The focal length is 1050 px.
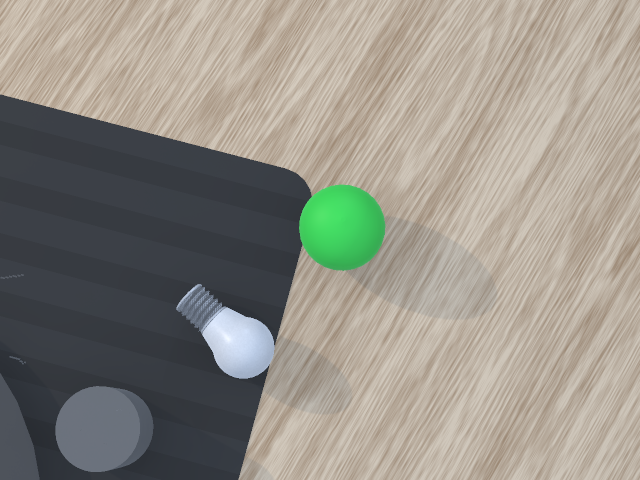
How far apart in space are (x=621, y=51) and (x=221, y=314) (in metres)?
0.236

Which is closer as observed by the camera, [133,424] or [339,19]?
[133,424]

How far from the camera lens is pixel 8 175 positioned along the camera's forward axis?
0.511 m

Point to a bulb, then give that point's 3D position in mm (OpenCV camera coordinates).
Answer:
(229, 334), at (-41, 42, 473)

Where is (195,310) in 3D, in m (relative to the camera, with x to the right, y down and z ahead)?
(-0.057, 0.032, 0.482)

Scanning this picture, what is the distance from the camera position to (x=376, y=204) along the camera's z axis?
0.480 metres

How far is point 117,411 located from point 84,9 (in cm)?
20.4

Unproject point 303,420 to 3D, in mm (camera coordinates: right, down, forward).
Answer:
(-8, 84, 492)

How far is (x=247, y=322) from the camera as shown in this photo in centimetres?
47.7

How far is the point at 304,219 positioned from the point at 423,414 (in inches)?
4.23

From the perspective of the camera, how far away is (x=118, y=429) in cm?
45.5

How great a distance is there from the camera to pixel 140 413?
0.463m

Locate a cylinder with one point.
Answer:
(103, 428)

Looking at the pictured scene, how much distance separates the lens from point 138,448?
0.463m

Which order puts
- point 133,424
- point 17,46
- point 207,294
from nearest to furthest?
point 133,424 < point 207,294 < point 17,46

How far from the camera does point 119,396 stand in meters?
0.457

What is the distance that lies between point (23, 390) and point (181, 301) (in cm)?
8.8

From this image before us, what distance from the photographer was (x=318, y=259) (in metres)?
0.479

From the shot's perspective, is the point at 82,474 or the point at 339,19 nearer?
the point at 82,474
